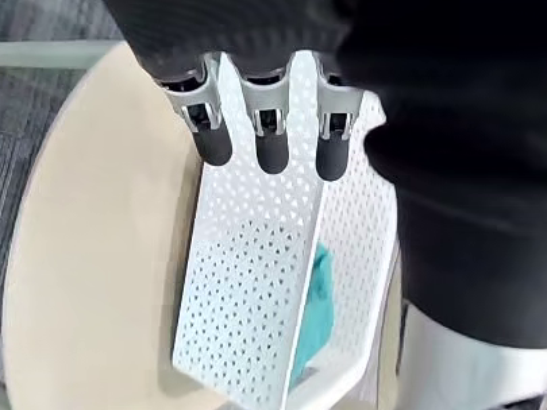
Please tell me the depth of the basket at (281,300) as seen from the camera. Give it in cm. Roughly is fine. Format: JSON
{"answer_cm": 34}
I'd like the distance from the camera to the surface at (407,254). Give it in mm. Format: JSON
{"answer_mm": 74}
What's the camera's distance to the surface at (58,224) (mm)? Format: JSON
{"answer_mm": 307}
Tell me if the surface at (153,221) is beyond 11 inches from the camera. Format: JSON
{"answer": true}
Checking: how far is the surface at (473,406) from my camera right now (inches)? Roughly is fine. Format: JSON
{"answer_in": 3}
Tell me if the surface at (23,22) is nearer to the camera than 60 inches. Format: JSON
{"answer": true}
